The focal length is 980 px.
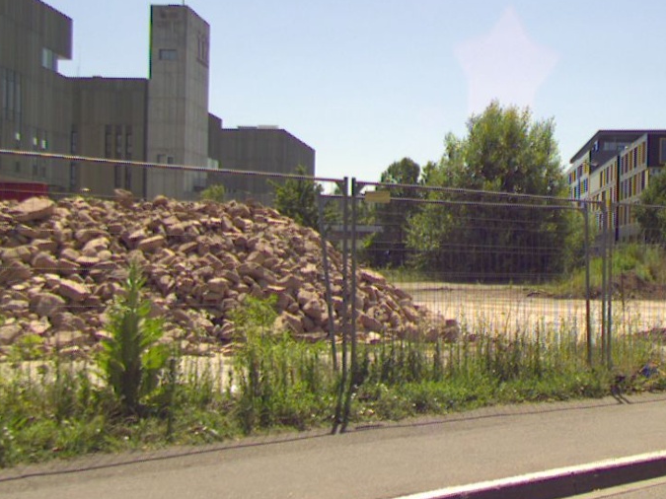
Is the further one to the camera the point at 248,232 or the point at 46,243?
the point at 248,232

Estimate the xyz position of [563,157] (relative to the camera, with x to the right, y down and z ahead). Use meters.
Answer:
(12.07, -4.59, 50.17)

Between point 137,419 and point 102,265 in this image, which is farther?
point 102,265

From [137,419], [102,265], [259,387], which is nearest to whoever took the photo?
[137,419]

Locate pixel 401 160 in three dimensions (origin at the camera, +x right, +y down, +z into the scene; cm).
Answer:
(407, -501, 5701)

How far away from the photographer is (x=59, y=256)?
1537 centimetres

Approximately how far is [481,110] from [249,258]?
36.2m

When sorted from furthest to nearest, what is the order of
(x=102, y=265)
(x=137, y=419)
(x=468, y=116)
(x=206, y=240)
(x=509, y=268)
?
(x=468, y=116)
(x=509, y=268)
(x=206, y=240)
(x=102, y=265)
(x=137, y=419)

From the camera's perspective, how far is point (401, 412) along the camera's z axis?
833cm

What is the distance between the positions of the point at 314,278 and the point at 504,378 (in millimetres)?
6930

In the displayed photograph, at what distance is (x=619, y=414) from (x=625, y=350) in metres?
2.63

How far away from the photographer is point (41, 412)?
7127 millimetres

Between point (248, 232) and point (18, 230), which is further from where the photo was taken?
point (248, 232)

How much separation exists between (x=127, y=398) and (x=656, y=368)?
6.02 metres

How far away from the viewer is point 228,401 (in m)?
7.89

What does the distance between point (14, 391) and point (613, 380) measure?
611 cm

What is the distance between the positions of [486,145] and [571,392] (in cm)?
3879

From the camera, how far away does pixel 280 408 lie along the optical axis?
792 centimetres

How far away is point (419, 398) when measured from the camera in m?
8.64

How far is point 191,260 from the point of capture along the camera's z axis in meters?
15.0

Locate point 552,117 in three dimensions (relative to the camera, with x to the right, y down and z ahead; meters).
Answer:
(11.32, -6.53, 49.61)

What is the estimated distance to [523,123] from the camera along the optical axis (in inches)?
1880

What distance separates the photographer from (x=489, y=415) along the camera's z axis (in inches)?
331
